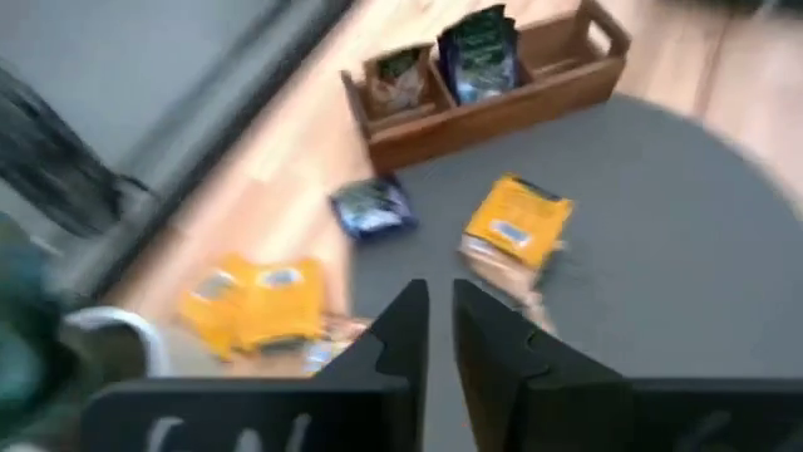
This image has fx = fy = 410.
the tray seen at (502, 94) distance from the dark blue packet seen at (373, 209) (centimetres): 15
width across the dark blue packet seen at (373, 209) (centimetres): 6
